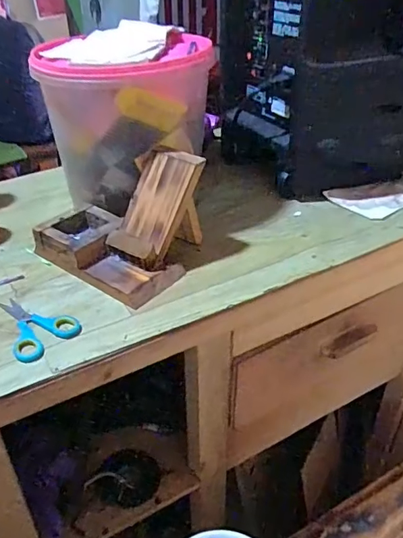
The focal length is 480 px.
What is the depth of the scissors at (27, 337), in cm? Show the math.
Opposite edges: (0, 303), (81, 331)
Actual size across the line of sight ≈ 10.1 cm
Apparent size = √((81 − 0)² + (331 − 303)²) = 86 px
Depth = focal length × actual size ÷ apparent size = 480 × 10.1 ÷ 86 = 56.4 cm
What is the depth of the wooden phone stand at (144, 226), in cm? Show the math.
Opposite edges: (47, 260), (205, 159)
Actual size across the line of sight ≈ 25.1 cm
Apparent size = √((205 − 47)² + (260 − 159)²) = 188 px
Depth = focal length × actual size ÷ apparent size = 480 × 25.1 ÷ 188 = 64.1 cm
